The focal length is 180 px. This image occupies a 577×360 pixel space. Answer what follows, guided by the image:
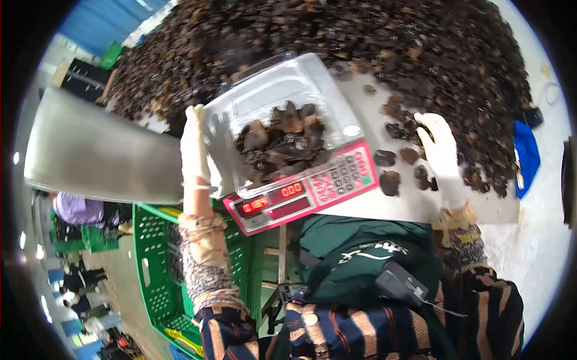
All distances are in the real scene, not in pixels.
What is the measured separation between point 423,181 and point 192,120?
462 millimetres

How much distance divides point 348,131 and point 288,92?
12.4 cm

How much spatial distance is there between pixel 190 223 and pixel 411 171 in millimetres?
438

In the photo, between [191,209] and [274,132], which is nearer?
[191,209]

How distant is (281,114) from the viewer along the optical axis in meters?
0.260

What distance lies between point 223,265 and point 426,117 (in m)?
0.456

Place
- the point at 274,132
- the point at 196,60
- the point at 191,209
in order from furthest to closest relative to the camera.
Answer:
1. the point at 196,60
2. the point at 274,132
3. the point at 191,209

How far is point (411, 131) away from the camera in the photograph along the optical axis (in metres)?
0.327

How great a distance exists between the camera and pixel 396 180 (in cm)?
34.4

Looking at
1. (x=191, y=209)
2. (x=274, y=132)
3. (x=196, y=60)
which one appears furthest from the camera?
(x=196, y=60)

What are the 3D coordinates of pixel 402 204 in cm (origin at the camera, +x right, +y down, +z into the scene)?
(24.5, 5.0, 36.3)

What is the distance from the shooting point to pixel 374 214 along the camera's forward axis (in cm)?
38.1

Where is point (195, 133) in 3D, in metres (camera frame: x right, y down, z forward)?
(-0.145, -0.073, 0.235)

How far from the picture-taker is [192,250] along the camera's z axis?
0.791 ft

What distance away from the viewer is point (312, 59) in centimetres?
31.5

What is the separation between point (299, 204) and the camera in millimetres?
360

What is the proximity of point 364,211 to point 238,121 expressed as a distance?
0.323m

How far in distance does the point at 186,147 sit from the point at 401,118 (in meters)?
0.436

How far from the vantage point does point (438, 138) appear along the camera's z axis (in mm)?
240

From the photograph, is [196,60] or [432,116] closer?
[432,116]

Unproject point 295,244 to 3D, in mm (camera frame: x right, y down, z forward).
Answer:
(5, 167, 482)

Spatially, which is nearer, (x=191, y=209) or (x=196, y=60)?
(x=191, y=209)

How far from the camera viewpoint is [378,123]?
14.97 inches
